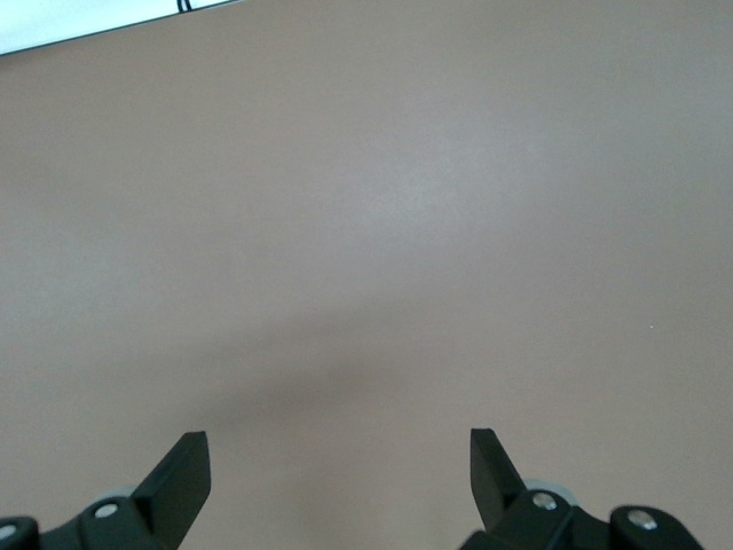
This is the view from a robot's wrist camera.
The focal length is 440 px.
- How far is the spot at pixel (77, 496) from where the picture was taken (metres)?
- 0.669 metres
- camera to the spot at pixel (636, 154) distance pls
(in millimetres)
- 619 millimetres
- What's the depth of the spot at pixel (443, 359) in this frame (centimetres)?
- 64.6 centimetres
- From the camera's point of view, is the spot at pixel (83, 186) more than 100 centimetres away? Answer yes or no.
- no
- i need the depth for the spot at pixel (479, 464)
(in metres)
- 0.140 metres
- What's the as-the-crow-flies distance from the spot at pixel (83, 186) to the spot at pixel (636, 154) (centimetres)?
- 79.4 centimetres
